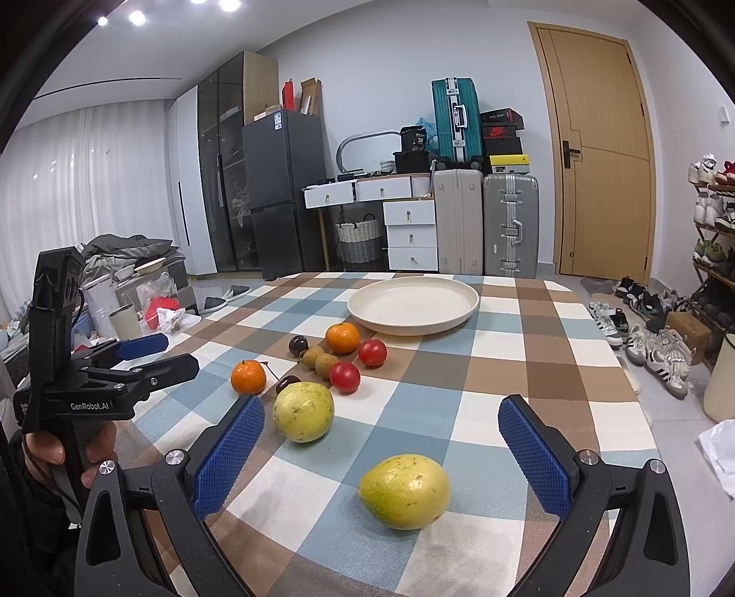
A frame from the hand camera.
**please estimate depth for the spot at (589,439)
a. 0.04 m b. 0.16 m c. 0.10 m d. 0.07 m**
b. 0.16 m

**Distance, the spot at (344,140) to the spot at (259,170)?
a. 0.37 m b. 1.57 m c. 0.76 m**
c. 0.76 m

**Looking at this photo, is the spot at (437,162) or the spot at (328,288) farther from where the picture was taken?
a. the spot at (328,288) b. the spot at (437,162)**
b. the spot at (437,162)

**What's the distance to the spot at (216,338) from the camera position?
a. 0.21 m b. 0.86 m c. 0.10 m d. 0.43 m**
d. 0.43 m

